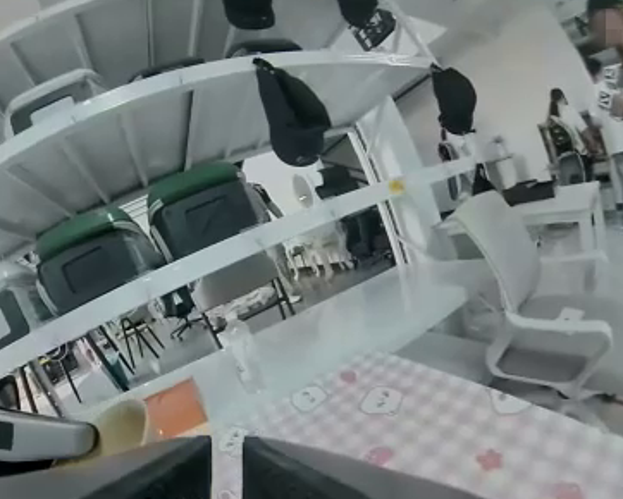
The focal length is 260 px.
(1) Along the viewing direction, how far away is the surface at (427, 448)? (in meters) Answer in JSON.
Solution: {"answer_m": 0.305}
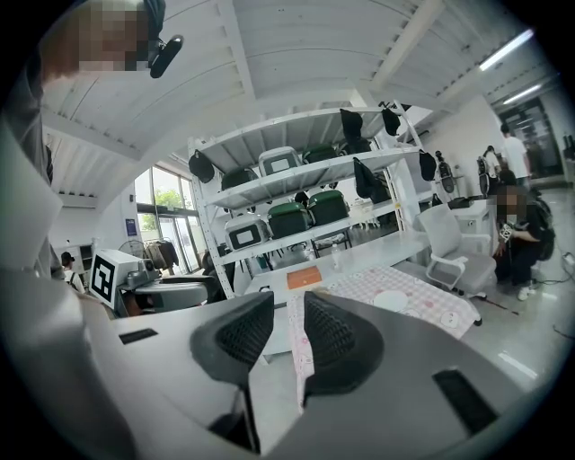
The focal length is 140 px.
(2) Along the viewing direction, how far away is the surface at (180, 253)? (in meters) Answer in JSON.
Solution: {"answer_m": 4.187}
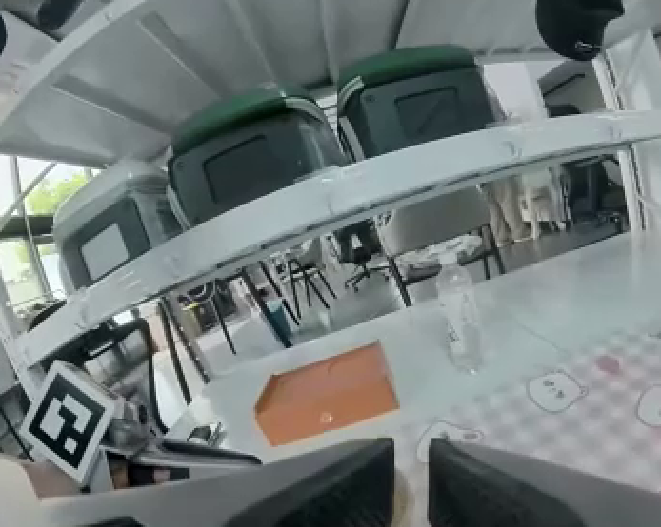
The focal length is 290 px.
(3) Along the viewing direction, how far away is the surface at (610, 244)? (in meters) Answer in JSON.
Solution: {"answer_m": 0.786}
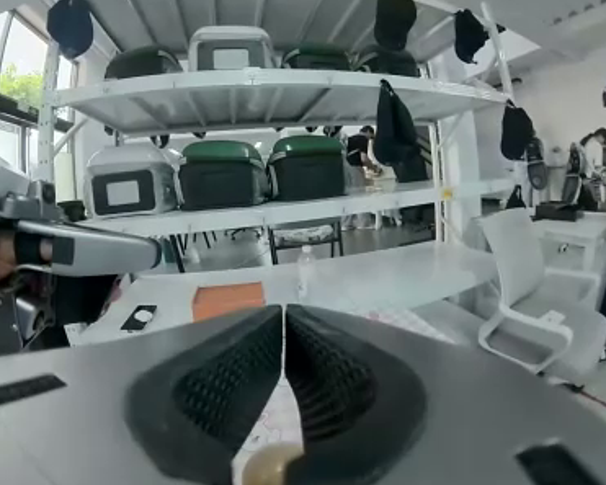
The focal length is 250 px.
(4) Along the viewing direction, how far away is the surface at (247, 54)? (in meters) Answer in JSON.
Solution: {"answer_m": 0.660}
